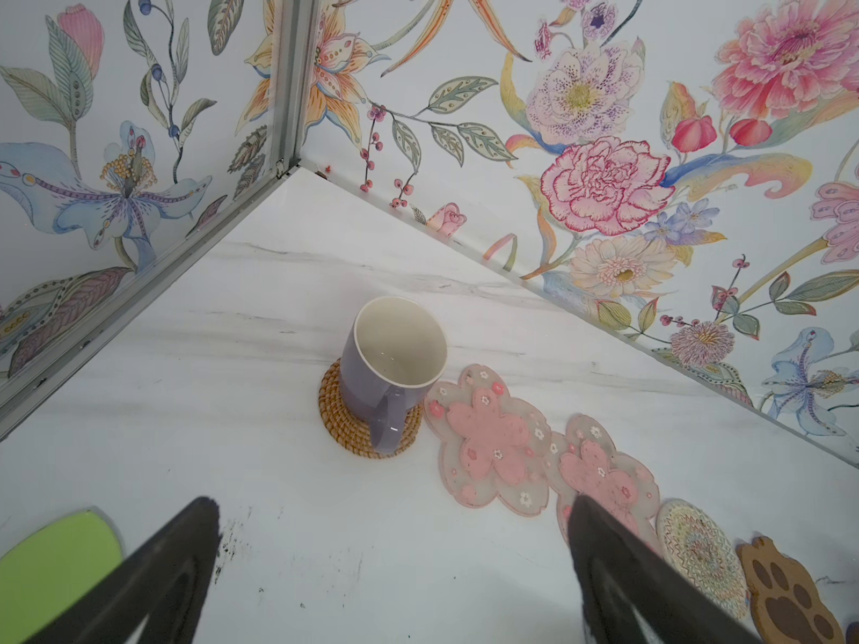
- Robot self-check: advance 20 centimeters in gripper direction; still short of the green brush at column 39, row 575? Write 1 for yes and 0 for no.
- 0
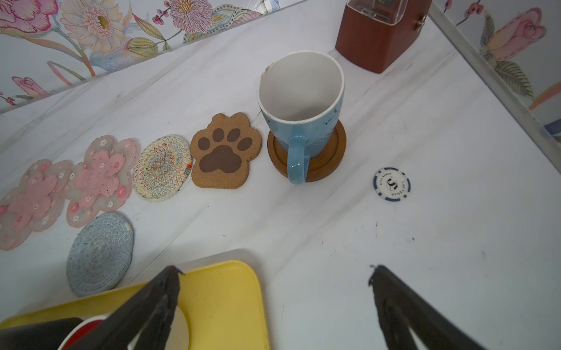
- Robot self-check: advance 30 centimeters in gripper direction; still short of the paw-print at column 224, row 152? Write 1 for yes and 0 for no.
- 0
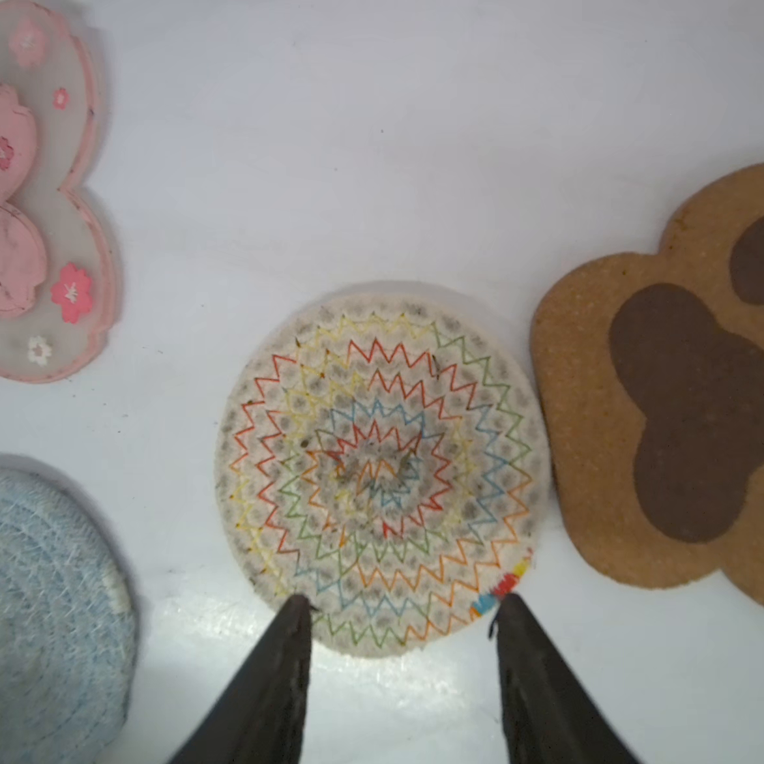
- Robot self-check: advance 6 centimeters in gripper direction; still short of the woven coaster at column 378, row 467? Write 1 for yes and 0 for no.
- 0
